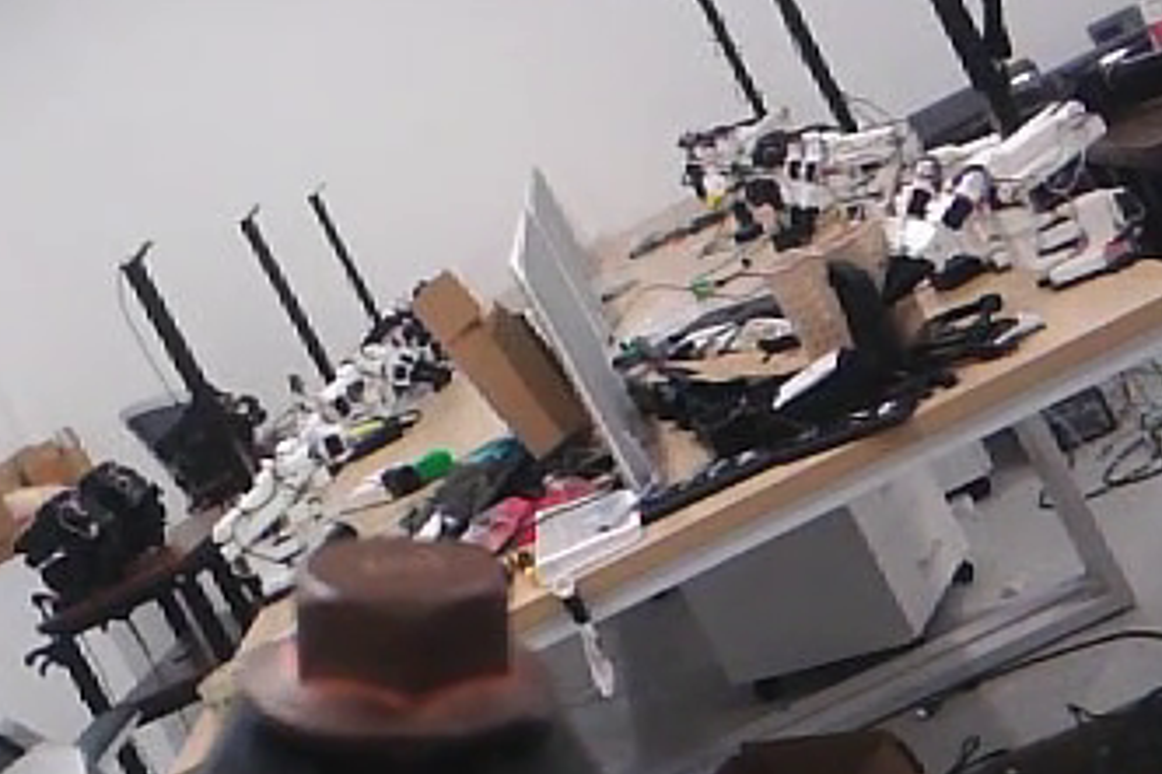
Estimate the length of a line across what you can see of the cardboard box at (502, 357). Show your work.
Real size ≈ 28.2 cm
Edge pixels: (434, 277), (570, 437)
Size in pixels = √((570 − 434)² + (437 − 277)²) = 210 px
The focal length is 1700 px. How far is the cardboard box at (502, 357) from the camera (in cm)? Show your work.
Depth = focal length × real size ÷ size in pixels = 1700 × 28.2 ÷ 210 = 228.3 cm
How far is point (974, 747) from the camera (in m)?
2.476
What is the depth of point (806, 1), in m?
4.728
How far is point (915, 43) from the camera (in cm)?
468.4
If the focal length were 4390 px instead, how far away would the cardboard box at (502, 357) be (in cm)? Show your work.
Depth = focal length × real size ÷ size in pixels = 4390 × 28.2 ÷ 210 = 589.5 cm
